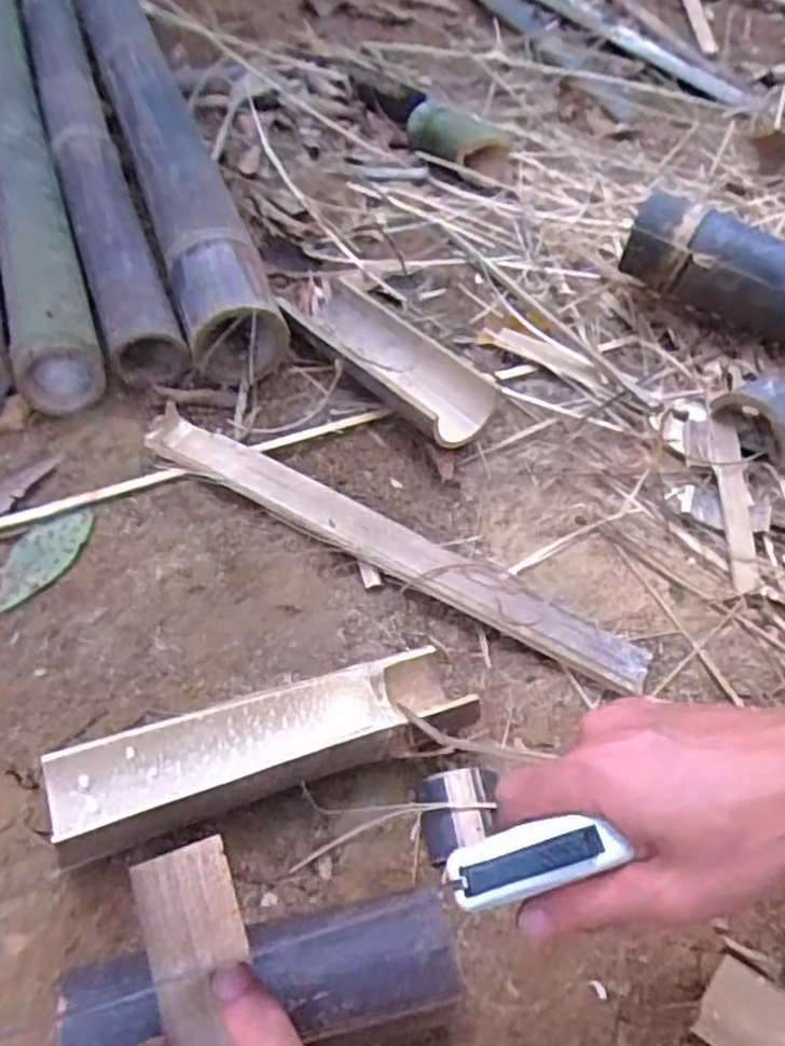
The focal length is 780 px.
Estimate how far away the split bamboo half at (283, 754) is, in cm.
46.2
